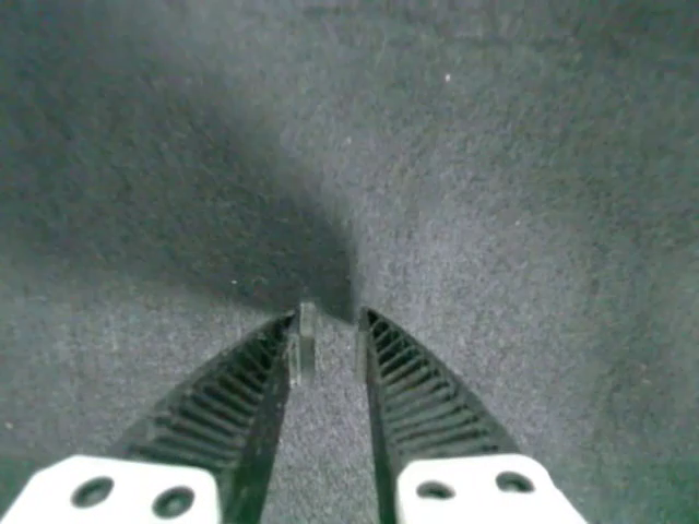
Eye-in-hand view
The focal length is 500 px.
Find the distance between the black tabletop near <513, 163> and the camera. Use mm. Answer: Around 114 millimeters.
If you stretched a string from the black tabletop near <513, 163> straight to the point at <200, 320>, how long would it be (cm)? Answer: About 9 centimeters apart.
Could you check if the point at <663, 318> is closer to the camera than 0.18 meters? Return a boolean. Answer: True
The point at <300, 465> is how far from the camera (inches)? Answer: Roughly 6 inches.
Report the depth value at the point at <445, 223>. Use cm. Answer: That's 12 centimeters.
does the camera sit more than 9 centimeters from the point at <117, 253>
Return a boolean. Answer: True
